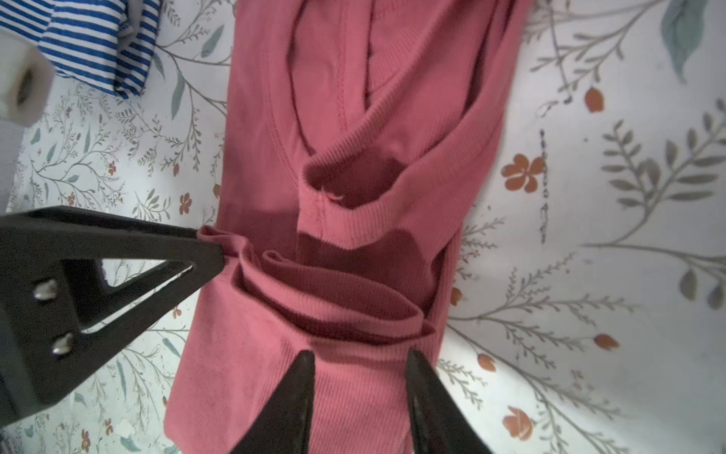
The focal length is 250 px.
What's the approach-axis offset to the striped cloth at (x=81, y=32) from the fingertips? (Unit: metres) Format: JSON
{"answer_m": 0.214}
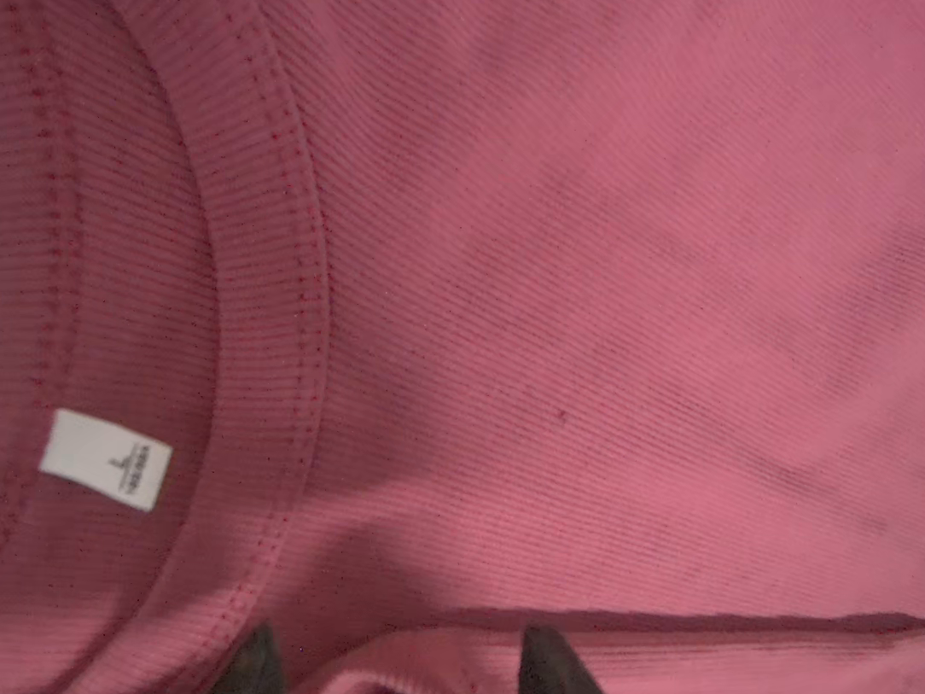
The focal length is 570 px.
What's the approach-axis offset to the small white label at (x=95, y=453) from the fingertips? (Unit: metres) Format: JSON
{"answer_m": 0.011}
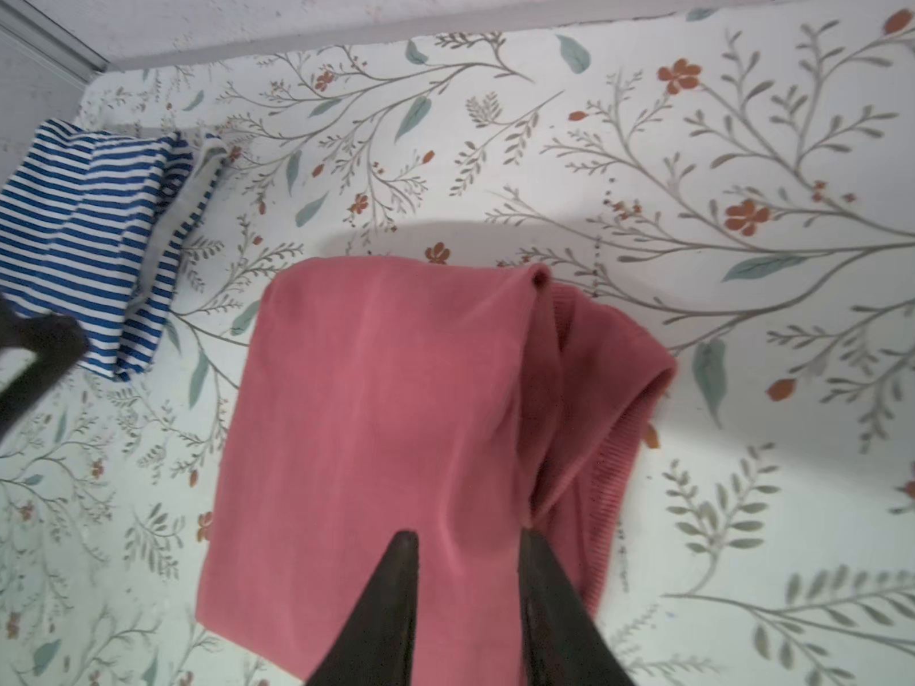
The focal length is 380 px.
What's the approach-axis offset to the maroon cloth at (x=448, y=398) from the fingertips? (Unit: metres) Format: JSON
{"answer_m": 0.055}
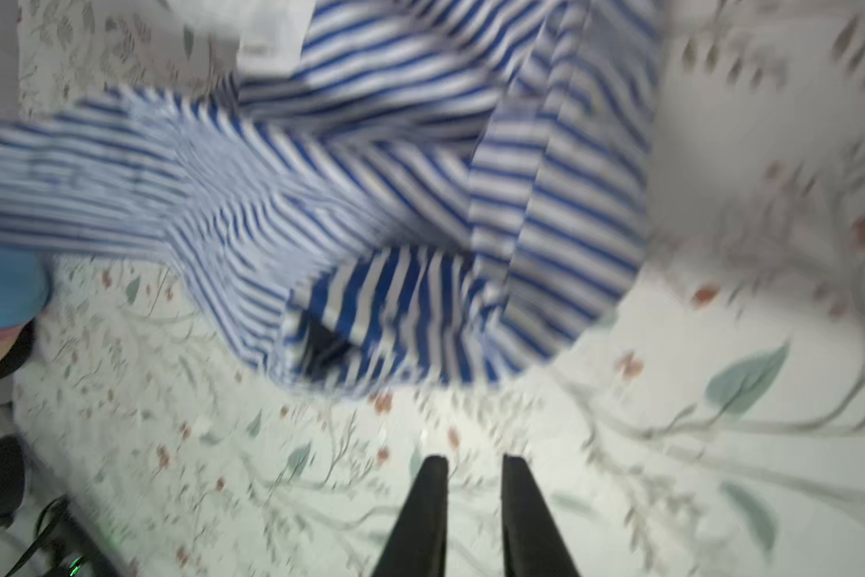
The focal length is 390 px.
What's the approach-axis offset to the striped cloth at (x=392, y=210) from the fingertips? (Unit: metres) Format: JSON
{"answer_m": 0.090}
